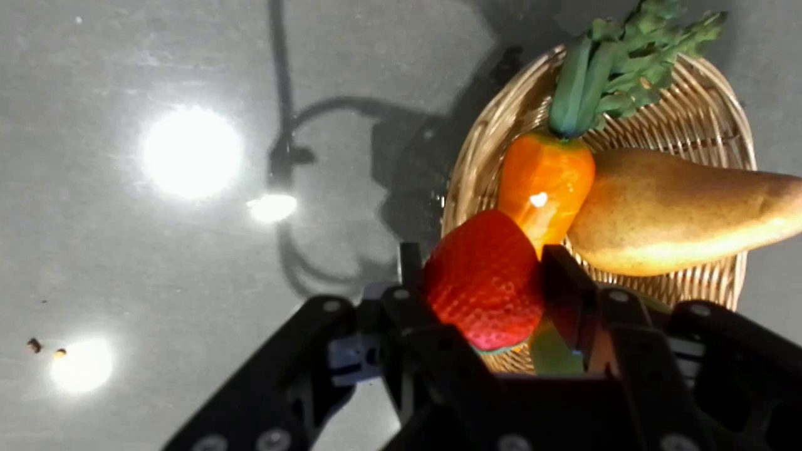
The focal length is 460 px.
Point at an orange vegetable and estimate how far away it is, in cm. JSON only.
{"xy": [549, 168], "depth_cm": 20.1}
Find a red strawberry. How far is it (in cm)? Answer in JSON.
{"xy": [483, 265], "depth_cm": 14.9}
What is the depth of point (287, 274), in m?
0.258
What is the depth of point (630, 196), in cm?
20.7
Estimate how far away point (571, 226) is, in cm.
22.9
